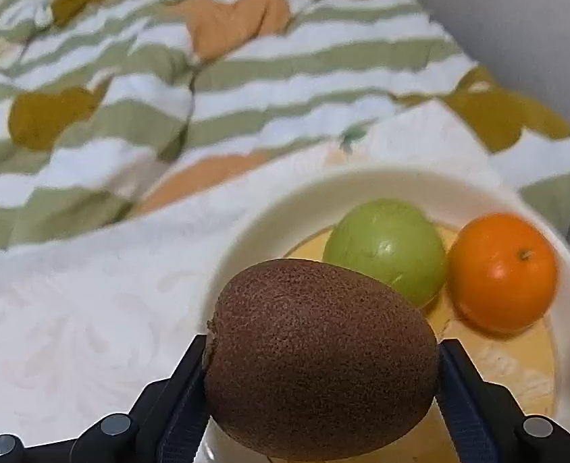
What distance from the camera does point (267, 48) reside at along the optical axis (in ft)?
2.168

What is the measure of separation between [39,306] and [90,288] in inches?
1.36

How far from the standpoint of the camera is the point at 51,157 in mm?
461

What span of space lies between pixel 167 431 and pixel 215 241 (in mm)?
158

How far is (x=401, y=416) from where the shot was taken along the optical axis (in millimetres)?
90

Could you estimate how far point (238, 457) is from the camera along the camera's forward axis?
0.144 metres

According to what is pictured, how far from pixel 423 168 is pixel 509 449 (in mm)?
170

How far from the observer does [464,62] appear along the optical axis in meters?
0.595

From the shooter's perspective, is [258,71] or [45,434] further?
[258,71]

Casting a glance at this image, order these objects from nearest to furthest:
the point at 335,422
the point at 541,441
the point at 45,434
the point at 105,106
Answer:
the point at 541,441 < the point at 335,422 < the point at 45,434 < the point at 105,106

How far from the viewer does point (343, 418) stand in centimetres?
8.5

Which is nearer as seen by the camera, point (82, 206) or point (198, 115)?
point (82, 206)

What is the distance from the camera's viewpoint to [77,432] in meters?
0.167

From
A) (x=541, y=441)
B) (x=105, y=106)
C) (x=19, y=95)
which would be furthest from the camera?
(x=19, y=95)

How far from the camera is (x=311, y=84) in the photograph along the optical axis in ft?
1.956

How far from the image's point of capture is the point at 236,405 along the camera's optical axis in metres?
0.085

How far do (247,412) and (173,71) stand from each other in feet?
1.892

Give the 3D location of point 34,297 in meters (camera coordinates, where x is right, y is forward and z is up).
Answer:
(-0.146, 0.206, -0.037)

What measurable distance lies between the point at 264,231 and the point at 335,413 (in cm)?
12.3

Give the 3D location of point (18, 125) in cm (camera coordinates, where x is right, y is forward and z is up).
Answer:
(-39.2, 50.3, 15.4)

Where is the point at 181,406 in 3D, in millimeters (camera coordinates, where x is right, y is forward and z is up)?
(-23, 84, -38)

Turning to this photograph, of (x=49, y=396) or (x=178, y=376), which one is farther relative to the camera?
(x=49, y=396)

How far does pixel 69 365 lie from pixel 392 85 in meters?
0.567
